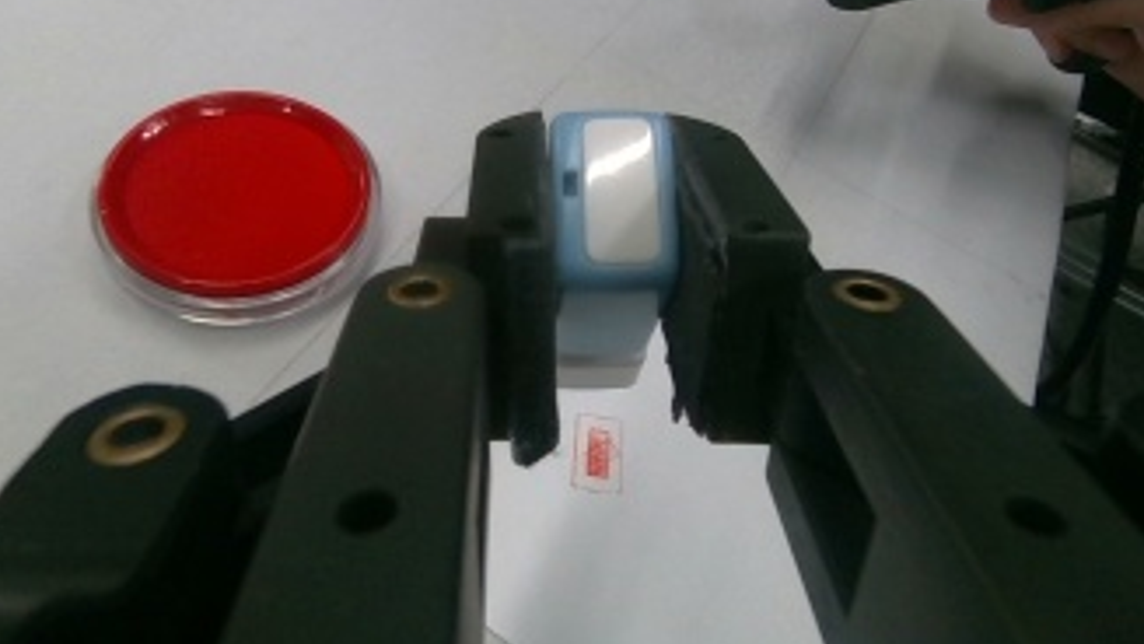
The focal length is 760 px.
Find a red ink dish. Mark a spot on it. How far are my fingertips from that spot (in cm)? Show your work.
Where the fingertips would meet: at (583, 219), depth ≈ 10.8 cm
Red ink dish: at (236, 187), depth ≈ 22.1 cm
Forward = object depth − fingertip depth = 22.1 − 10.8 = 11.3 cm
Right of the fingertips ≈ -9.6 cm
Down from the fingertips ≈ -1.4 cm
Distance = √(forward² + right² + down²) = √(11.3² + (-9.6)² + (-1.4)²) = 14.9 cm
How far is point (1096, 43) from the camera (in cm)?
28.5
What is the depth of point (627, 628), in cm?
18.5
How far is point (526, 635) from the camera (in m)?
0.179
